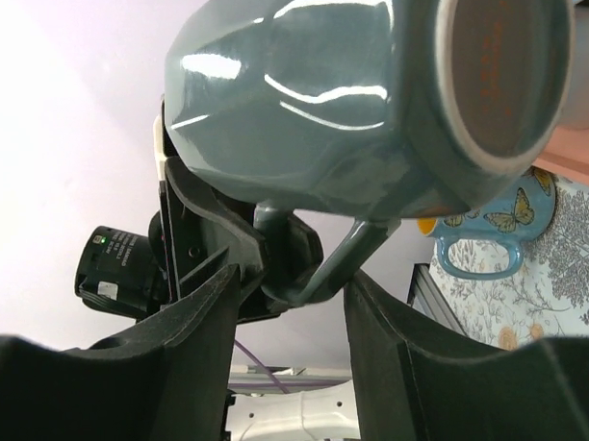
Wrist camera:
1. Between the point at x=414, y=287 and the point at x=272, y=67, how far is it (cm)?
74.0
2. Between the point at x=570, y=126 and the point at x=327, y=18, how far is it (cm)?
32.0
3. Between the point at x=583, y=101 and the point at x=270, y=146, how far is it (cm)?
29.0
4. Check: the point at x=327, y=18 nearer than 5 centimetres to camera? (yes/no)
no
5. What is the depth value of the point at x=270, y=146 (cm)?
9.6
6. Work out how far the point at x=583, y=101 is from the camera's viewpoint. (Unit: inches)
10.8
